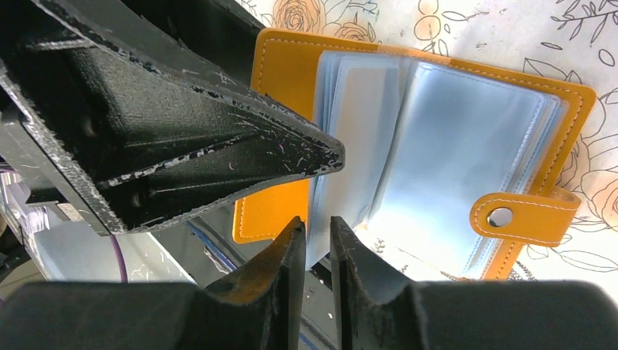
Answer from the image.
Is distance camera to the spot at pixel (153, 182) smaller than 11 inches?
a) No
b) Yes
b)
Which object, the spot at pixel (67, 225) or the spot at pixel (414, 269), has more distance to the camera?
a) the spot at pixel (67, 225)
b) the spot at pixel (414, 269)
a)
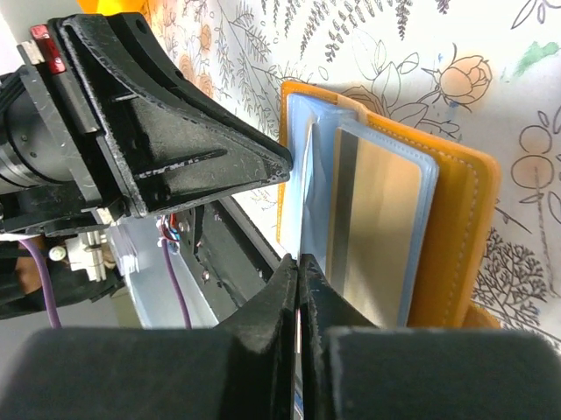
Is distance camera to the spot at pixel (89, 244) smaller than 20 inches?
a) Yes
b) No
b)
Which object, the spot at pixel (25, 179) or the spot at pixel (338, 182), has more distance to the camera?
a) the spot at pixel (25, 179)
b) the spot at pixel (338, 182)
a)
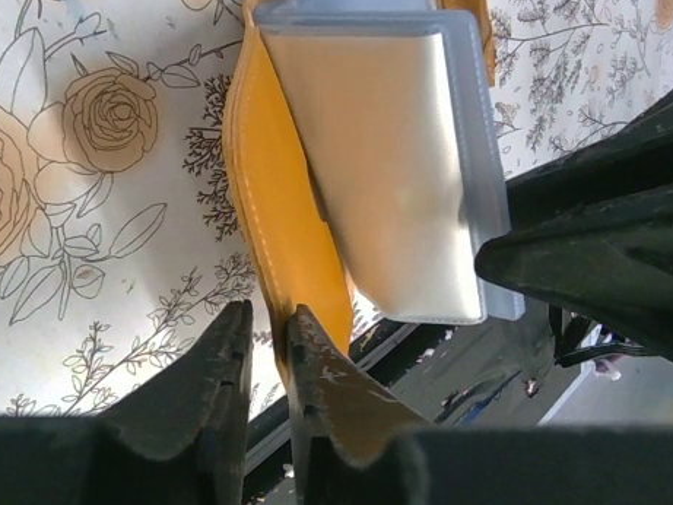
Is distance camera to the spot at pixel (600, 308) smaller than 10 inches?
a) No
b) Yes
b)
Which object, the spot at pixel (575, 9) or the spot at pixel (254, 156), has more distance to the camera?
a) the spot at pixel (575, 9)
b) the spot at pixel (254, 156)
a)
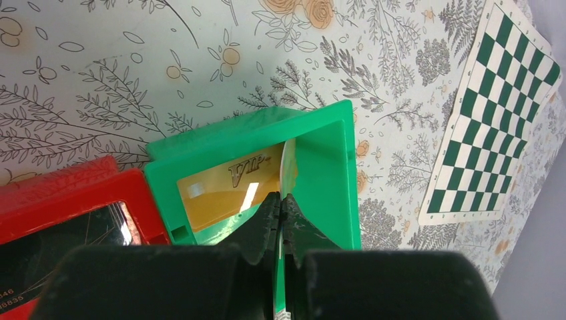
Is distance camera to the spot at pixel (317, 194) smaller than 5.2 inches?
a) Yes
b) No
b)
Which object, the spot at pixel (67, 36) or the spot at pixel (414, 183), has more distance to the camera?
a) the spot at pixel (67, 36)
b) the spot at pixel (414, 183)
b)
